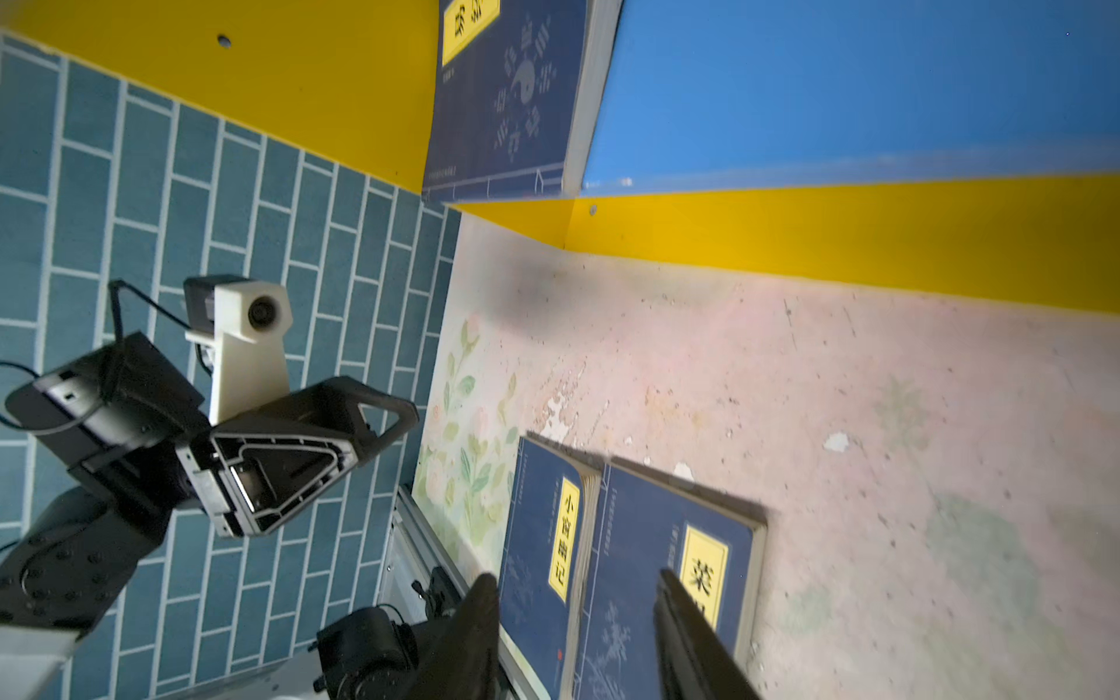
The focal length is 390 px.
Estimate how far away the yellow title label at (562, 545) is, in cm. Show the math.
Real size ≈ 9.1 cm
Opposite edges: (556, 592), (572, 482)
Size in pixels = √((572 - 556)² + (592 - 482)²) = 111 px
Depth = focal length × real size / size in pixels = 390 × 9.1 / 111 = 32.0 cm
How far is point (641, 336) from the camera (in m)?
0.32
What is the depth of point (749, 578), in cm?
22.2
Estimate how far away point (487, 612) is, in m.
0.08
